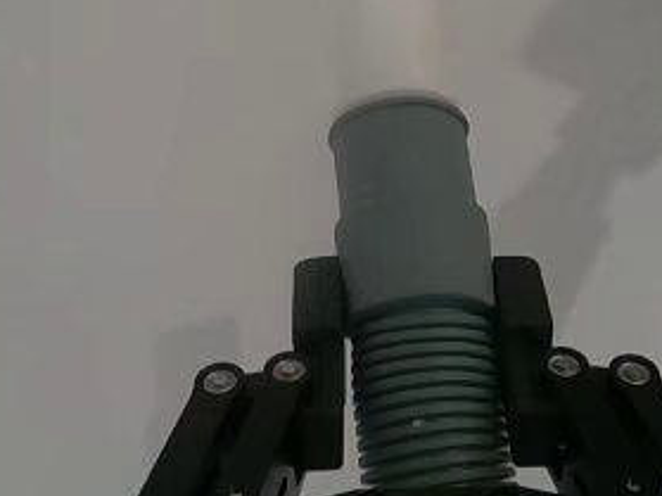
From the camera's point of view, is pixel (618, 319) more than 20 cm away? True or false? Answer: True.
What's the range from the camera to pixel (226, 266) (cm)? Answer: Its depth is about 28.0 cm.
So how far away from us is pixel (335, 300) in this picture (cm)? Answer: Roughly 15.3 cm.
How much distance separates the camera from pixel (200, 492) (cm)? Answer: The camera is 12.3 cm from pixel (200, 492).
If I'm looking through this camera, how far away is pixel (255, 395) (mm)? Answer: It's roughly 141 mm from the lens.
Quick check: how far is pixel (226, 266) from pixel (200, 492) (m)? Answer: My estimate is 0.160 m.
